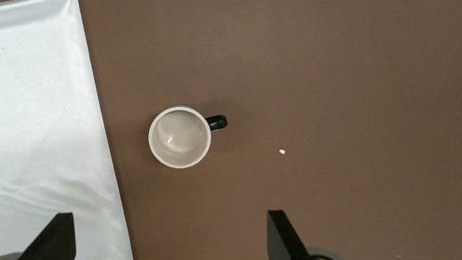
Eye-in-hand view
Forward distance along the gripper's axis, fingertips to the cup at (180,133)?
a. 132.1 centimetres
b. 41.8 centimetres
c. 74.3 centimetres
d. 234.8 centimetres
b
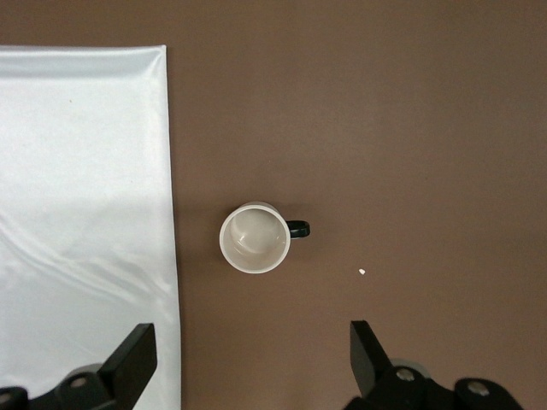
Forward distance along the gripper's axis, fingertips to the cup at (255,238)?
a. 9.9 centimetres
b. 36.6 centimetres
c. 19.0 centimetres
b
